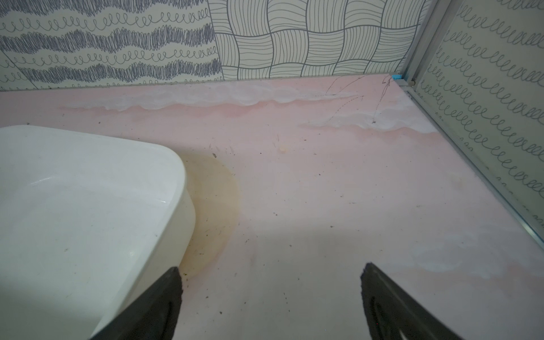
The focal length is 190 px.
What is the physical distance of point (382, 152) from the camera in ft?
0.826

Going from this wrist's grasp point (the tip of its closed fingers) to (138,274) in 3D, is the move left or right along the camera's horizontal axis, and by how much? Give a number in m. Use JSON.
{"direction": "left", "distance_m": 0.071}

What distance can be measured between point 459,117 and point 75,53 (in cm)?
72.3

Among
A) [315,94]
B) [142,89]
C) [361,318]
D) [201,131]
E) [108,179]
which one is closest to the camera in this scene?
[361,318]

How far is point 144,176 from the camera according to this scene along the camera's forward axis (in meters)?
0.206

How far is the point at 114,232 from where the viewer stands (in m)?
0.190

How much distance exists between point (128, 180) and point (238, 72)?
309mm

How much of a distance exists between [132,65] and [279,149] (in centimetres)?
39.1

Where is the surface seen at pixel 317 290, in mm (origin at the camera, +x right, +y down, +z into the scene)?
(39, 94, 156)

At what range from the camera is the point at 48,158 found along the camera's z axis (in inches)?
8.98

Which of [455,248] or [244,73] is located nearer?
[455,248]

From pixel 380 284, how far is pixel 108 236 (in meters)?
0.232

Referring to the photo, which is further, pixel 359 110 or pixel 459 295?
pixel 359 110

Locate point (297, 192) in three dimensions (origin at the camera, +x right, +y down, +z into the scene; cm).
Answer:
(3.2, 2.7, 21.5)

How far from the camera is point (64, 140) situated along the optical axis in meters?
0.208

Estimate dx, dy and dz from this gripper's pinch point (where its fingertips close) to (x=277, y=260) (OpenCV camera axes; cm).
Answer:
(0.7, 2.7, 7.6)

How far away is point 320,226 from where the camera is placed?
189 mm

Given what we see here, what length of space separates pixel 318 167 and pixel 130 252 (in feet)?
0.699

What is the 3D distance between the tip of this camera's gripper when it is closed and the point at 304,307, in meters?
0.079

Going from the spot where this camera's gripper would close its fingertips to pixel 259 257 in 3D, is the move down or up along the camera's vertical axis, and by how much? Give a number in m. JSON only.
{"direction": "down", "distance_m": 0.026}

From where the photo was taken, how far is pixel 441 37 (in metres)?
0.332

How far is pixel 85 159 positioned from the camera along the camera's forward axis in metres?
0.217

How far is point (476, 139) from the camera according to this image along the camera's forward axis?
27.5 cm

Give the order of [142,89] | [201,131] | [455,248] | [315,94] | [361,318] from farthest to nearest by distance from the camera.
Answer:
[142,89] → [315,94] → [201,131] → [455,248] → [361,318]

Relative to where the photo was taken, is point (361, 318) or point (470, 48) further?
point (470, 48)

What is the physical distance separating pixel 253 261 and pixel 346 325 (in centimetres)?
8.3

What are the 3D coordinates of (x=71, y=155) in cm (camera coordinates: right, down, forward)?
(-22.7, -1.2, 21.9)
